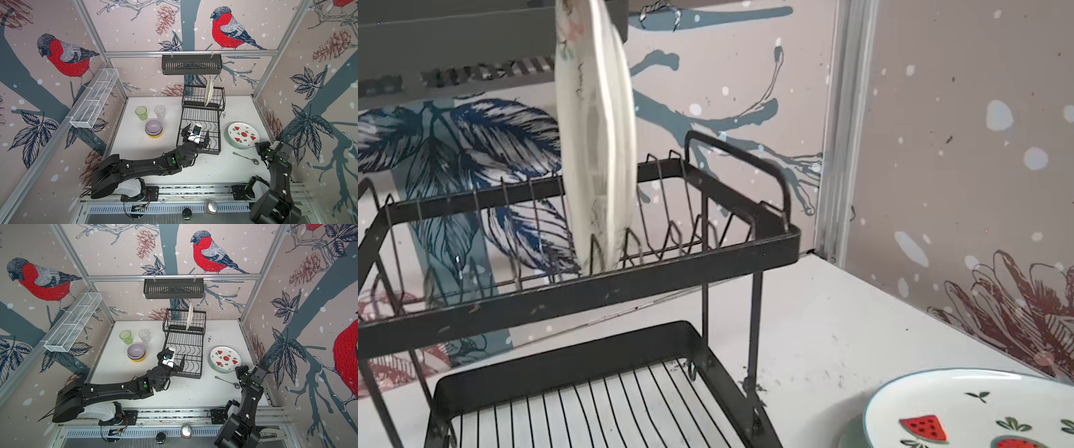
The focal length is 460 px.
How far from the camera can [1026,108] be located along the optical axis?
598 mm

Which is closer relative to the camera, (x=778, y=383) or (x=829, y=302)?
(x=778, y=383)

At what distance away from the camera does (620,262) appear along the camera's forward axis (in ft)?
0.806

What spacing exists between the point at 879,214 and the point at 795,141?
0.170 m

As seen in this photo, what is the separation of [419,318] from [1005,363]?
1.998 ft

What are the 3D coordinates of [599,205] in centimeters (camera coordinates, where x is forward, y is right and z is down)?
(23.5, -6.1, -0.9)

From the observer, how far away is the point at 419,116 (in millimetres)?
493

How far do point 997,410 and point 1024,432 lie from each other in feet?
0.087

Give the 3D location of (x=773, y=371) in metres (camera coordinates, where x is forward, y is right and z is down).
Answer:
(0.555, 0.065, 0.166)

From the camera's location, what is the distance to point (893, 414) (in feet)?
1.324

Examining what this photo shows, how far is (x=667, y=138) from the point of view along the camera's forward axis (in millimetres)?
678

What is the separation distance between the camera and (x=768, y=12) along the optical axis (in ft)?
2.308

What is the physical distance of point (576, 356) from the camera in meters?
0.472

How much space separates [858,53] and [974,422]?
526 millimetres

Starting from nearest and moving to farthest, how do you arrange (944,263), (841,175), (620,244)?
(620,244) → (944,263) → (841,175)

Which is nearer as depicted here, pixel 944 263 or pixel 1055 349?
pixel 1055 349

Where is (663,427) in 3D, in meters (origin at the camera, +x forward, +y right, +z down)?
(0.435, -0.052, 0.189)

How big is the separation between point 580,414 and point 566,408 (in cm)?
1.7

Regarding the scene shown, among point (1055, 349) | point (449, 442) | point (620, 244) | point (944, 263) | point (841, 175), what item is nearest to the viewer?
point (620, 244)

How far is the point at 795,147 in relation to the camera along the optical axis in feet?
2.632

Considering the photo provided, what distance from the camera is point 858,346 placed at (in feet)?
1.971

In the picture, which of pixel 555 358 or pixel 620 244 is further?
pixel 555 358

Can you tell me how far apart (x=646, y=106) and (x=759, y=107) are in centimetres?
18.4
